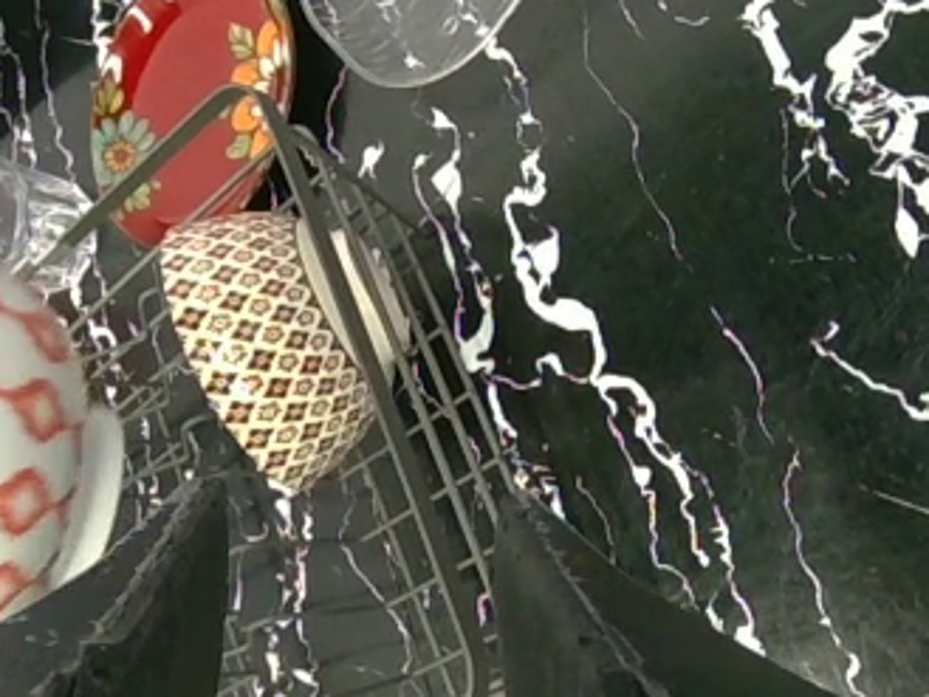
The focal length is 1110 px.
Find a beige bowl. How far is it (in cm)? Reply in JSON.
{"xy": [269, 354], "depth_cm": 38.2}
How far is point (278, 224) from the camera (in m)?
0.409
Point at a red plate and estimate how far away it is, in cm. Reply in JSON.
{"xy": [190, 52], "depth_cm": 59.4}
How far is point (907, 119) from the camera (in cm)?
36.5
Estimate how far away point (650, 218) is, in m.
0.423
